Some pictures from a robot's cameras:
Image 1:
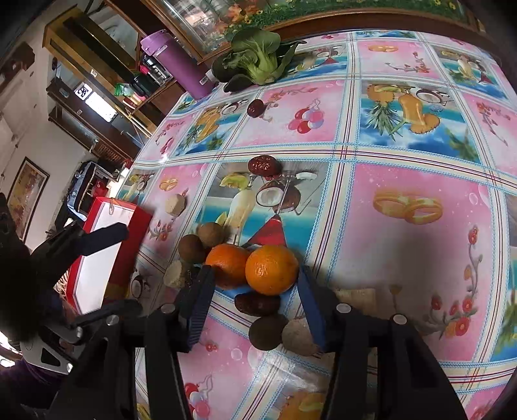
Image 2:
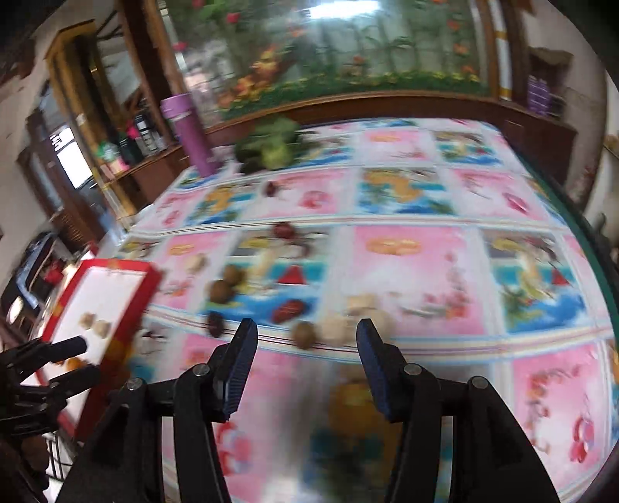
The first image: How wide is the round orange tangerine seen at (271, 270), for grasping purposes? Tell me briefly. Best guess: 3.2 cm.
